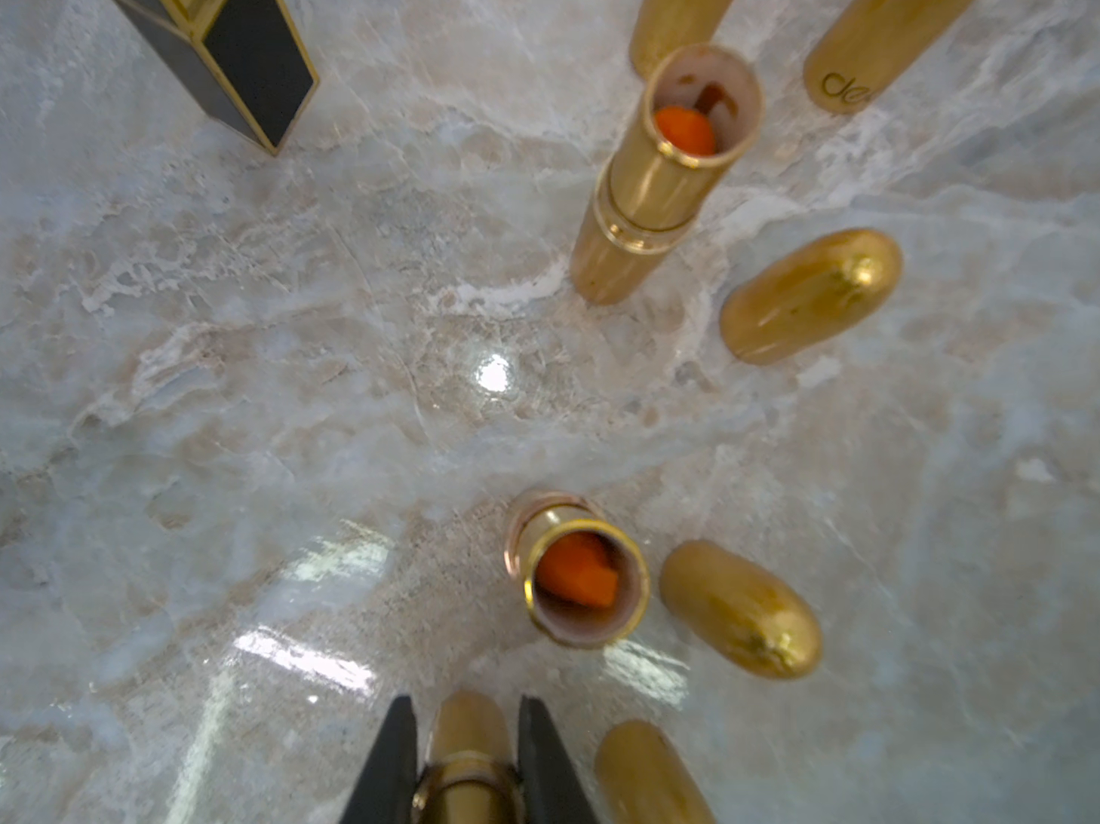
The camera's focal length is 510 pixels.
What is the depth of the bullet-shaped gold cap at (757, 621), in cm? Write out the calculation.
Actual span ≈ 3.6 cm
Edge pixels: (668, 557), (816, 664)
Span in pixels = √((816 - 668)² + (664 - 557)²) = 183 px
Distance from the camera = focal length × actual span / span in pixels = 510 × 3.6 / 183 = 10.0 cm
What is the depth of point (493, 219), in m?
0.13
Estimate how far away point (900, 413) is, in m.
0.12
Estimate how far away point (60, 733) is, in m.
0.13
